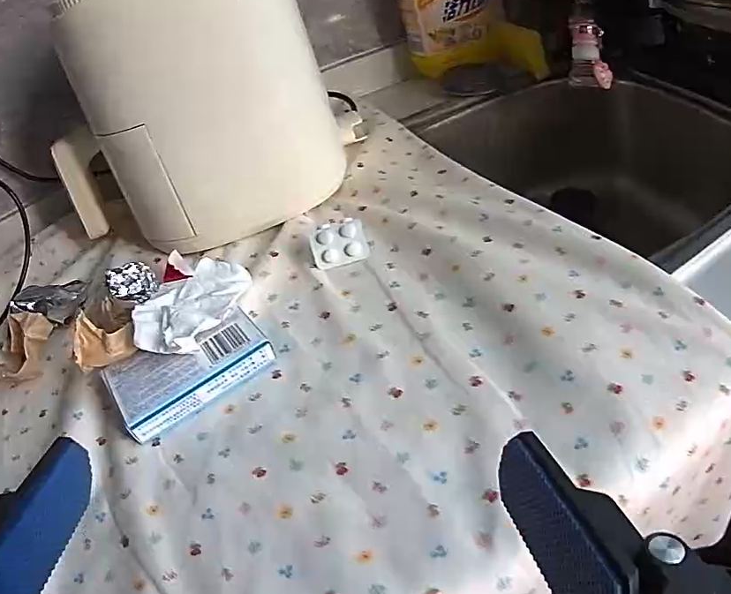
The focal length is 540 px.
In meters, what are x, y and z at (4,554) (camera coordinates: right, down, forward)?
(-0.059, 0.044, 0.069)

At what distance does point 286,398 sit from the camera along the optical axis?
324mm

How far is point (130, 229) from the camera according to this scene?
51.9 centimetres

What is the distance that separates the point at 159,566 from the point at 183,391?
0.361ft

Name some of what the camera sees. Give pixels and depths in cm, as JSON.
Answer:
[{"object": "flowered cloth", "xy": [380, 476], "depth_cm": 27.1}, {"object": "sink", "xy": [601, 167], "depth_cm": 62.8}, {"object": "white pill blister", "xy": [338, 244], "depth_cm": 41.0}, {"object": "cream air fryer", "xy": [204, 87], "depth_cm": 37.5}, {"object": "foil wrapper", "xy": [45, 304], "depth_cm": 41.6}, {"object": "blue-white flat box", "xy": [191, 374], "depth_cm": 32.4}]

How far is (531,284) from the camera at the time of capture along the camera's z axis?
339mm

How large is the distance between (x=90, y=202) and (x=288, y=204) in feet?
0.676

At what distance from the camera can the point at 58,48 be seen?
1.141 ft

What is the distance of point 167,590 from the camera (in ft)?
0.775

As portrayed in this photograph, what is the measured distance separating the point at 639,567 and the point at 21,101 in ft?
2.236

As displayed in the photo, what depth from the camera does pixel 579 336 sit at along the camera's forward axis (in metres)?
0.299

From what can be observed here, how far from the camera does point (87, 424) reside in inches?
13.08

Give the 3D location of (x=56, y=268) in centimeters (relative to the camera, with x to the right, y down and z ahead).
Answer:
(-33.1, -3.0, 51.8)

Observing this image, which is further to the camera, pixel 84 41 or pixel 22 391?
pixel 22 391

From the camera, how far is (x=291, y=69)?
1.324 feet

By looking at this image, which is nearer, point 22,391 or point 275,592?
point 275,592

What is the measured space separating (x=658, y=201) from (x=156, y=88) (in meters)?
0.556

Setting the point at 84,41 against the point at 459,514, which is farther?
the point at 84,41
